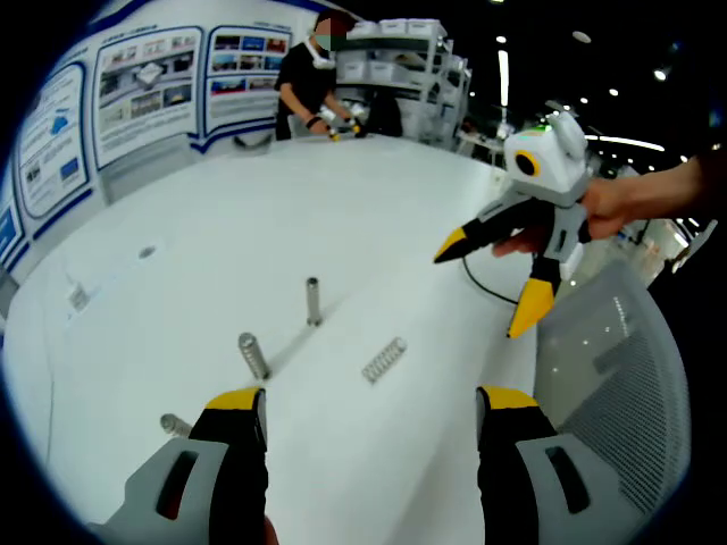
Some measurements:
Prompt: Compare the spot at pixel (245, 313) with the spot at pixel (487, 167): which one is closer to the camera?
Response: The nearer one is the spot at pixel (245, 313).

Prompt: Tell me how far it is between the spot at pixel (473, 174) and the spot at pixel (431, 353).
Response: 37.6 inches

Prompt: From the camera's viewpoint, is the spot at pixel (350, 419) closer in than the spot at pixel (473, 174)?
Response: Yes.

Prompt: Now find how far the spot at pixel (282, 429) is from the spot at pixel (251, 400).
Response: Straight line: 4.1 inches.

Prompt: How much extra distance from the camera does the spot at pixel (431, 353) have compared with the spot at pixel (282, 429)?
Response: Something like 2.9 inches.

